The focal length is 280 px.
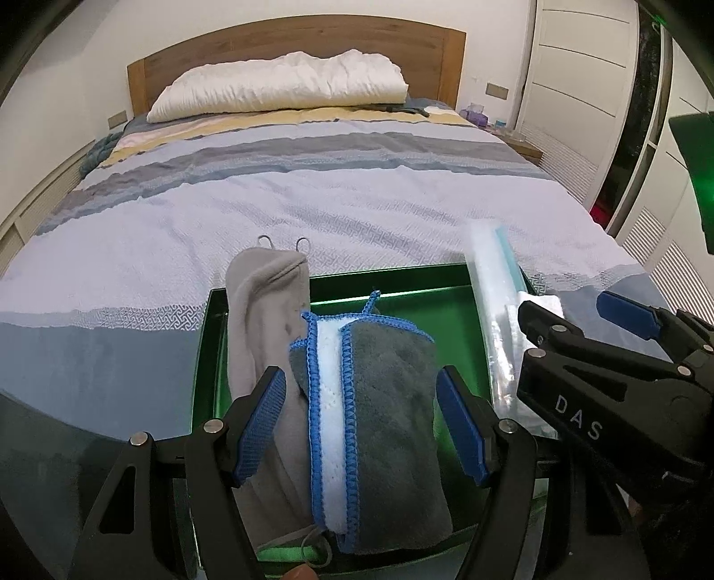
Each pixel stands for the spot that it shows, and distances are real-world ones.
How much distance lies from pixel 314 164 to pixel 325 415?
0.458 metres

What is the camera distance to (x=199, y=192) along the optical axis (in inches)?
15.14

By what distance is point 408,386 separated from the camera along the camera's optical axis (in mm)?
142

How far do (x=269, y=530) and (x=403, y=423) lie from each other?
0.349 feet

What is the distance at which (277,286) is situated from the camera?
212 mm

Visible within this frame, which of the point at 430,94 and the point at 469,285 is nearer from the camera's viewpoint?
the point at 469,285

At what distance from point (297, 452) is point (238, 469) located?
76mm

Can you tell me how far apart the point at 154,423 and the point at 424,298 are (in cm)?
25.8

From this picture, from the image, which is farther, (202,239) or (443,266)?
(202,239)

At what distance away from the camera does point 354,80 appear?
2.395 ft

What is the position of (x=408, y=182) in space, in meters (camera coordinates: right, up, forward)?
(0.085, 0.196, 0.418)

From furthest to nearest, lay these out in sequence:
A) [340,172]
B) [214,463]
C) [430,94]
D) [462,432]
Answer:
[430,94]
[340,172]
[462,432]
[214,463]

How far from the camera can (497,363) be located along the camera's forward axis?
17.8 centimetres

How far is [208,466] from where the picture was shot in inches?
2.19

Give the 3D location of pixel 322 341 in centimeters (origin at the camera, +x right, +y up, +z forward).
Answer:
(-1.9, -2.2, 14.8)

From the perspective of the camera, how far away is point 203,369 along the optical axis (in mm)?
179

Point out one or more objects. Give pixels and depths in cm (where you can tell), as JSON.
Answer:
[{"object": "wooden headboard", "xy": [294, 40]}, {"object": "grey drawstring pouch", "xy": [263, 304], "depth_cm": 19.9}, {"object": "white pillow", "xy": [280, 84], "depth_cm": 71.6}, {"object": "clear plastic bag", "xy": [491, 285]}, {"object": "green tray", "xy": [401, 285], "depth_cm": 24.7}]

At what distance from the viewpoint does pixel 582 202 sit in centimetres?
95.3
